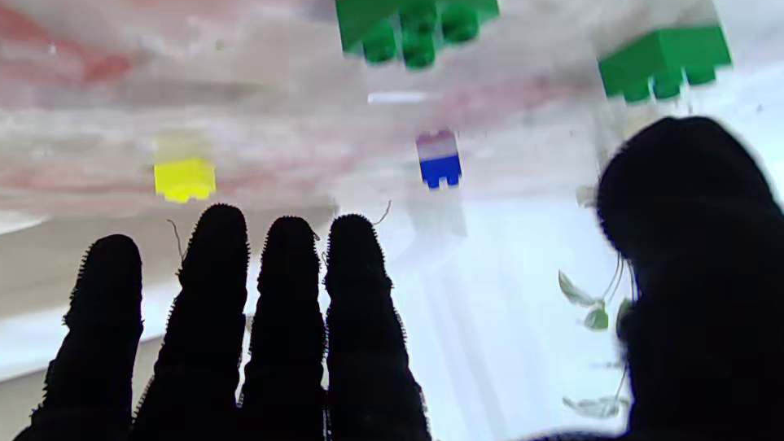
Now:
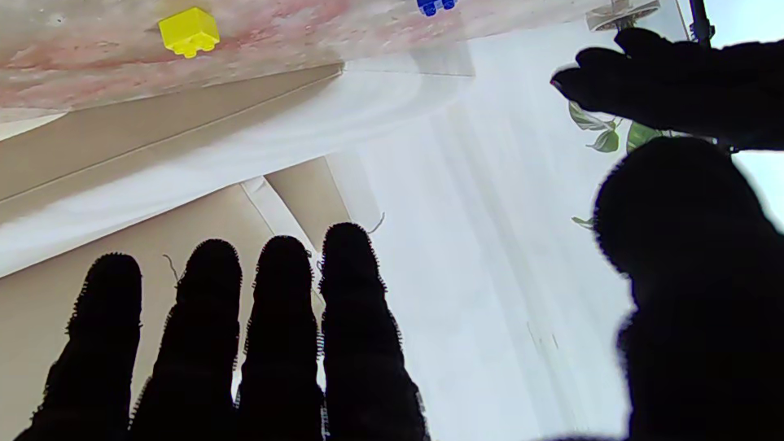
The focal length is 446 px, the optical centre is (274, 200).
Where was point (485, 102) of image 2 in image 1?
[477, 263]
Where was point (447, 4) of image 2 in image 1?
[451, 181]
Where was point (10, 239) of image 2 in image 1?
out of view
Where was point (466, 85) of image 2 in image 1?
[458, 243]
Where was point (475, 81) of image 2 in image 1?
[467, 241]
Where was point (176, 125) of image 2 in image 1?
[156, 250]
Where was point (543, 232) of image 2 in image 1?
[532, 412]
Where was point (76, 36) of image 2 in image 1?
[62, 167]
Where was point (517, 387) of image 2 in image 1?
out of view
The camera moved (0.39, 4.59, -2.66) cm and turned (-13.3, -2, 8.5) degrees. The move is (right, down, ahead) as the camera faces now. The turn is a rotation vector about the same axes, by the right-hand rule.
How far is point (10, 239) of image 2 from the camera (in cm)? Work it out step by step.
Match in image 1: out of view, so can't triangulate
Estimated depth ≈ 45.7 cm
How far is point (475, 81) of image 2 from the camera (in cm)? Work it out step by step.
Match in image 1: (467, 241)
Lens distortion: small
Without the rotation = (467, 241) rotated by (13.3, 2, -8.5) degrees = (485, 106)
Disparity in y = 106 - 81 = 25 px
Pixels from centre = 106 - 200 = -94 px
Depth = (focal length * move down - pixels from centre * move ahead) / disparity = (446 * 4.59 - (-94) * (-2.66)) / 25 = (2047.14 - 250.04) / 25 = 1797.1 / 25 = 71.9 cm
